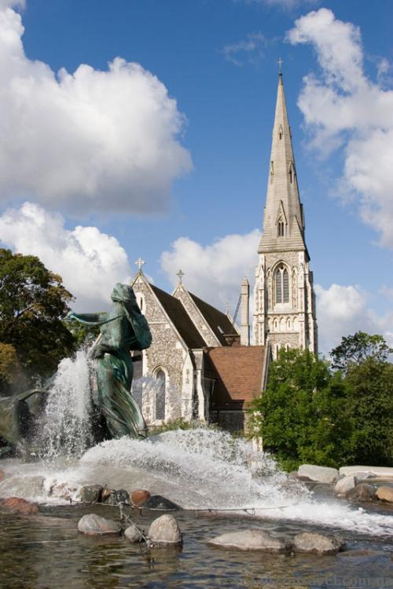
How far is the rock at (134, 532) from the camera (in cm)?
824.2
